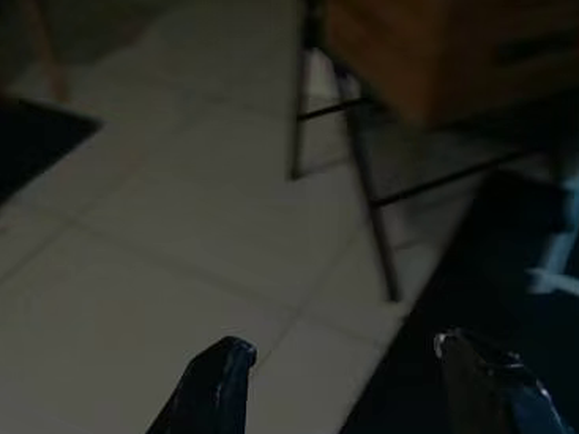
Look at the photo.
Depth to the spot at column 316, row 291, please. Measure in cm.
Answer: Roughly 116.3 cm.
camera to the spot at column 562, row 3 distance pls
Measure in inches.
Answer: Depth: 33.0 in.
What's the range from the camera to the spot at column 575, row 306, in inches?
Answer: Roughly 42.6 in from the viewpoint.
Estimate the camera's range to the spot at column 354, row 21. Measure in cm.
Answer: Its depth is about 93.0 cm.
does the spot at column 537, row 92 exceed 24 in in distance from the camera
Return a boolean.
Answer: True
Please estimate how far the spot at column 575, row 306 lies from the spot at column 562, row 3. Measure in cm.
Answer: About 50.2 cm apart.
